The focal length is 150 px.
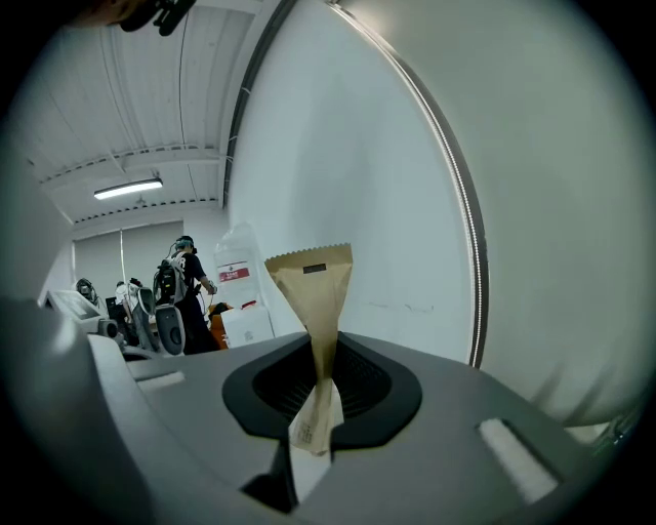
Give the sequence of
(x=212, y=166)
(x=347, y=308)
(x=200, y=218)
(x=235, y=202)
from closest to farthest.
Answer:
(x=347, y=308) < (x=235, y=202) < (x=212, y=166) < (x=200, y=218)

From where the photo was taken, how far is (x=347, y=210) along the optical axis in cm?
27.1

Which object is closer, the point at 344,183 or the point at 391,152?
the point at 391,152

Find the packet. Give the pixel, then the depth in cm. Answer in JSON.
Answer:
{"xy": [313, 288], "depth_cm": 9.7}

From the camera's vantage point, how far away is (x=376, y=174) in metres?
0.211

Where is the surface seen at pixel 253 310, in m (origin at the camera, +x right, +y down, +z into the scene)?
(-0.474, 0.333, 0.892)

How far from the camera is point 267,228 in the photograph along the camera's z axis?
0.677 metres

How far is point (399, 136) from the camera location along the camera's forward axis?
169 mm

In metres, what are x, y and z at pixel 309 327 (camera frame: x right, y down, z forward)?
(-0.012, 0.044, 0.091)

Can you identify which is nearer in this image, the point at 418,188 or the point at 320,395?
the point at 320,395

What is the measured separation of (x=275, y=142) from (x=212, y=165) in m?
2.563

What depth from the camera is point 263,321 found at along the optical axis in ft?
2.929

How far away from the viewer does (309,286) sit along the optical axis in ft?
0.321

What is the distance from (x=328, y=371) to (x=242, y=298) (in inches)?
39.51

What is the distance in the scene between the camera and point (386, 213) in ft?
0.689

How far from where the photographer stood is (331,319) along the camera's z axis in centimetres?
9.4

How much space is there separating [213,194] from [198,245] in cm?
127.9
